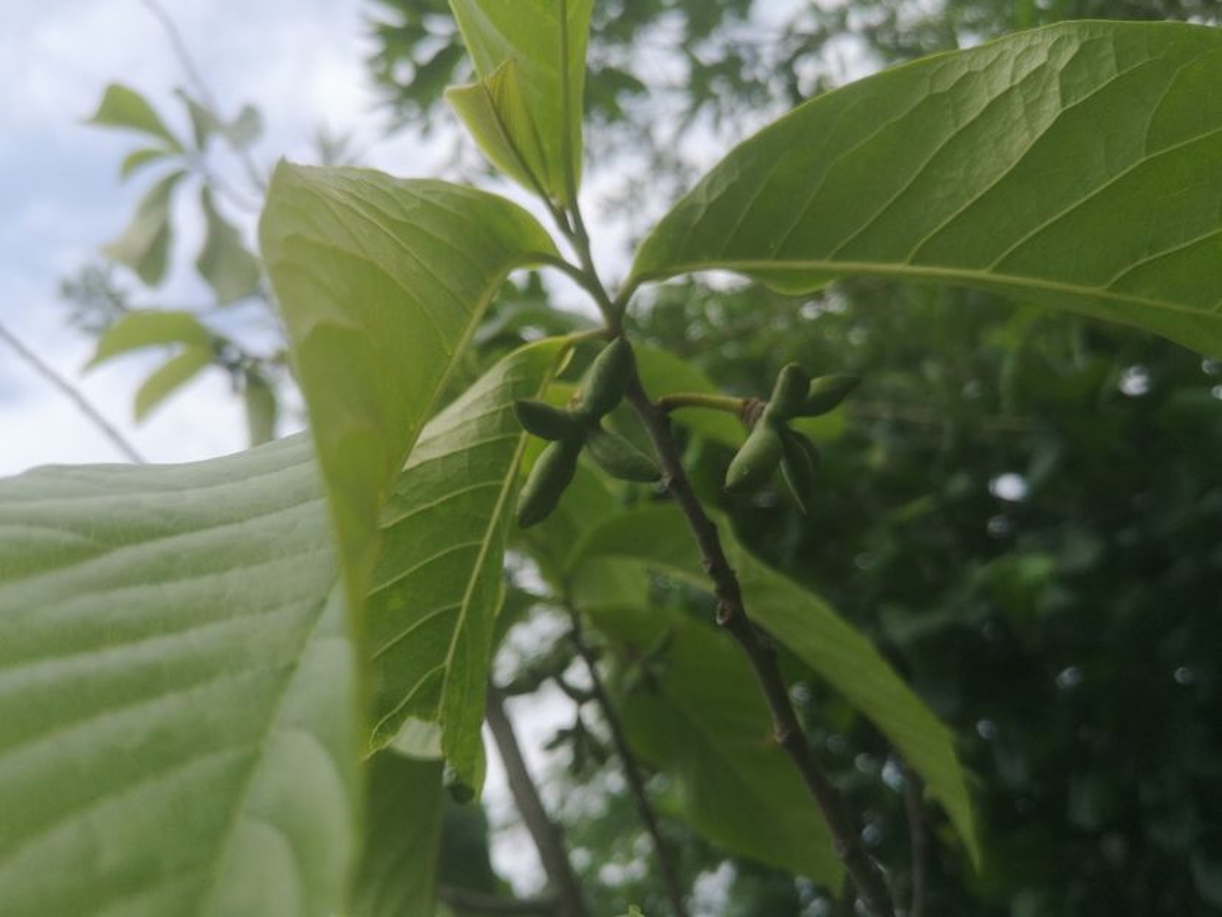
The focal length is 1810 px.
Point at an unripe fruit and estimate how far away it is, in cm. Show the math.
Position in the image: (547, 481)
Opposite edges: (522, 527), (572, 440)
Apparent size = √((572 - 522)² + (527 - 440)²) = 100 px
Actual size ≈ 2.4 cm
Distance = focal length × actual size / apparent size = 1810 × 2.4 / 100 = 43.4 cm
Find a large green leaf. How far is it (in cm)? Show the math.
Position in the image: (379, 317)
Opposite edges: (353, 600), (401, 180)
Apparent size = √((401 - 353)² + (600 - 180)²) = 423 px
Actual size ≈ 8.8 cm
Distance = focal length × actual size / apparent size = 1810 × 8.8 / 423 = 37.7 cm
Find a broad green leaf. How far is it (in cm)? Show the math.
Position in the image: (451, 560)
Opposite edges: (385, 742), (513, 353)
Apparent size = √((513 - 385)² + (742 - 353)²) = 410 px
Actual size ≈ 10.5 cm
Distance = focal length × actual size / apparent size = 1810 × 10.5 / 410 = 46.4 cm
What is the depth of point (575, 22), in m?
0.472
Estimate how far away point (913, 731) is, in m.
0.548
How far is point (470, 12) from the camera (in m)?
0.476
